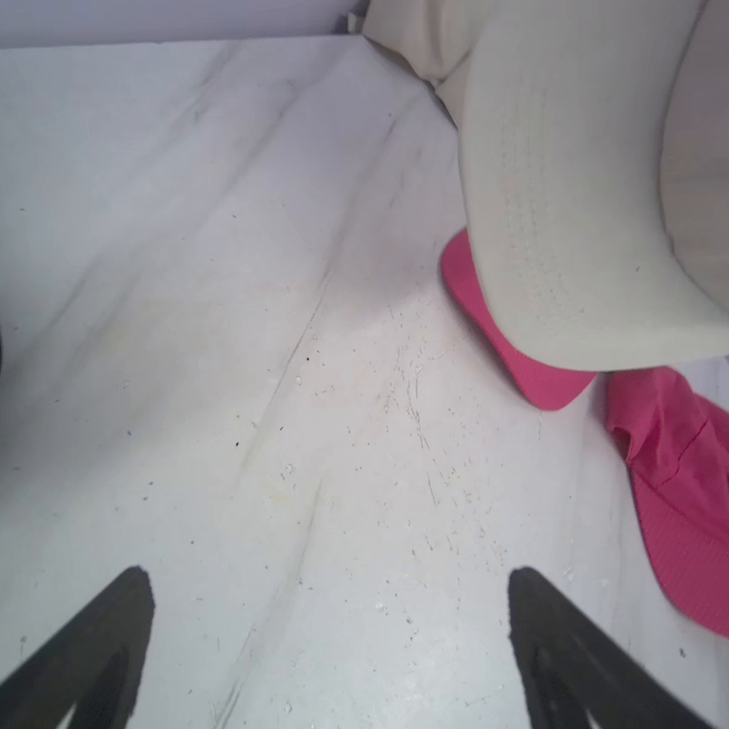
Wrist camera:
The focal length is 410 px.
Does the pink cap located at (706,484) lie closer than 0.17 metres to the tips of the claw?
nope
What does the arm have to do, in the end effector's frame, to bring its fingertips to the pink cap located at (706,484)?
0.324 metres to the right / 0.164 metres down / 0.209 metres forward
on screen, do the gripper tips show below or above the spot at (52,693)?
above
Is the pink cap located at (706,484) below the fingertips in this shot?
nope
